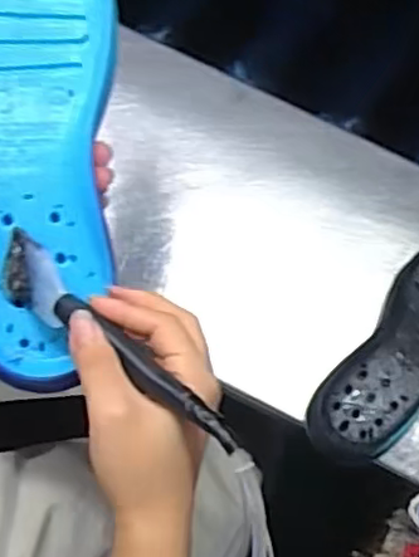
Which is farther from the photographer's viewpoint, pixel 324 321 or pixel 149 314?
pixel 324 321

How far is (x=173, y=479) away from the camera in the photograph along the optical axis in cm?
35.7

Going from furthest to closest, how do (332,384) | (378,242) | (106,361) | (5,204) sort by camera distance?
1. (378,242)
2. (332,384)
3. (5,204)
4. (106,361)

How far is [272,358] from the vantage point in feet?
1.968

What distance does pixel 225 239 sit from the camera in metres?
0.628

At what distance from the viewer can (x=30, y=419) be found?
0.511 m

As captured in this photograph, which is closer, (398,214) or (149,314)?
(149,314)

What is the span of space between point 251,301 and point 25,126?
0.779 feet

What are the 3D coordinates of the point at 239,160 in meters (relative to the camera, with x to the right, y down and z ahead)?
(0.026, -0.096, 0.642)

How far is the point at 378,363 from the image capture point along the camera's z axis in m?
0.562

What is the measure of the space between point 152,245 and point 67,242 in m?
0.188

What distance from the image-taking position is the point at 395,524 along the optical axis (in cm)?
60.2

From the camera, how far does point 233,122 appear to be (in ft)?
2.156

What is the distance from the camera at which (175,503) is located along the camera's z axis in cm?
35.6

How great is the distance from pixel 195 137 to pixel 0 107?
23.0 centimetres

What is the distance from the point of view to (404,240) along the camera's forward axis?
61.7 centimetres

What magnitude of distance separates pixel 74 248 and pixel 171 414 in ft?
0.418

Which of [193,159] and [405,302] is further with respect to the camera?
[193,159]

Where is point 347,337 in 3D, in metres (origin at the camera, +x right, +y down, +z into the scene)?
(0.110, 0.047, 0.603)

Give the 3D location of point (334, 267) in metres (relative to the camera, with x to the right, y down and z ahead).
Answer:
(0.101, -0.009, 0.617)

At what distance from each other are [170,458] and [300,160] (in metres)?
0.346

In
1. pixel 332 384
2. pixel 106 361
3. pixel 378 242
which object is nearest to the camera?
pixel 106 361

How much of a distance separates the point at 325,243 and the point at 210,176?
0.108 metres
